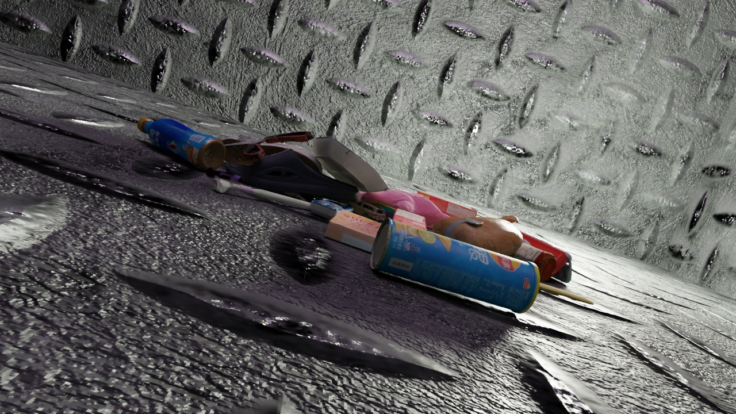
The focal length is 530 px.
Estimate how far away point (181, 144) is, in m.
0.972
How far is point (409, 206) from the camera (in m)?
1.117
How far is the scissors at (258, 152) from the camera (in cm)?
105.2
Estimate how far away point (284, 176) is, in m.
1.006
